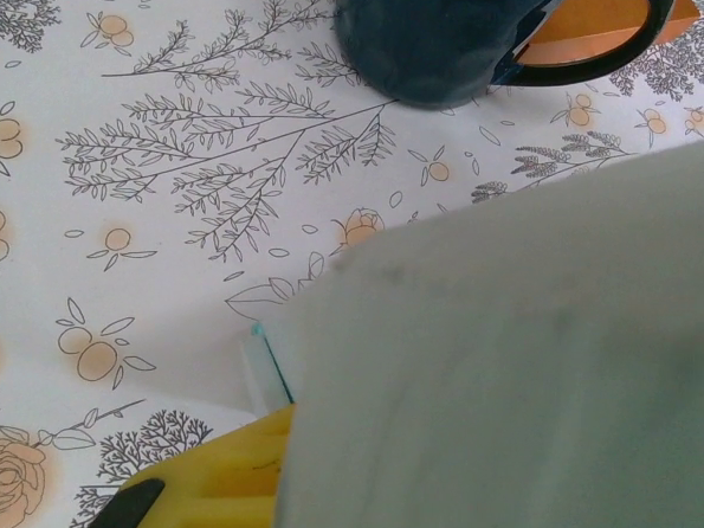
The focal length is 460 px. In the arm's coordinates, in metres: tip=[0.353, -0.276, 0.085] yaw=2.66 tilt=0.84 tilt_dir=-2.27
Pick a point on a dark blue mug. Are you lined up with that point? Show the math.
Dark blue mug: at (432, 38)
Where the gripper would land if lowered vertically: (290, 429)
Gap right in the image ~ 0.043 m
Gap up in the image ~ 0.134 m
Image right, in the arm's axes = (cos(yaw), sin(yaw)) = (cos(2.66), sin(2.66)) = (-0.886, 0.463)
Image up, in the arm's axes = (-sin(yaw), cos(yaw)) = (-0.463, -0.886)
Move = gap right * image right + gap up * image up = 0.043 * (-0.886, 0.463) + 0.134 * (-0.463, -0.886) = (-0.100, -0.099) m
New position = tip + move = (0.353, -0.276) + (-0.100, -0.099) = (0.253, -0.375) m
Length of the move = sqrt((-0.100)**2 + (-0.099)**2) = 0.141 m
Lined up (within 0.02 m)? 0.141 >= 0.02, so no
